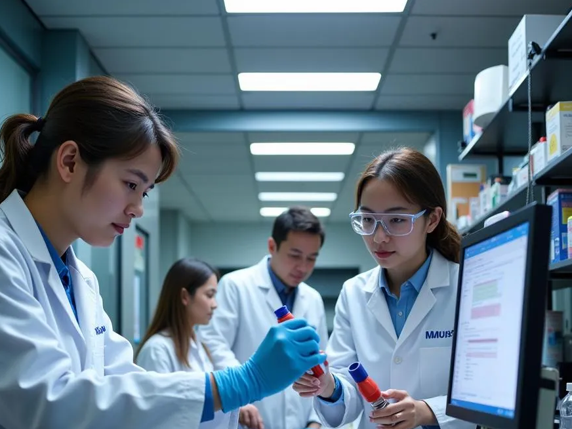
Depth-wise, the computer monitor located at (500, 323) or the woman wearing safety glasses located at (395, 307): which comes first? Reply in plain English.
Between the computer monitor located at (500, 323) and the woman wearing safety glasses located at (395, 307), the one that comes first in depth is the computer monitor.

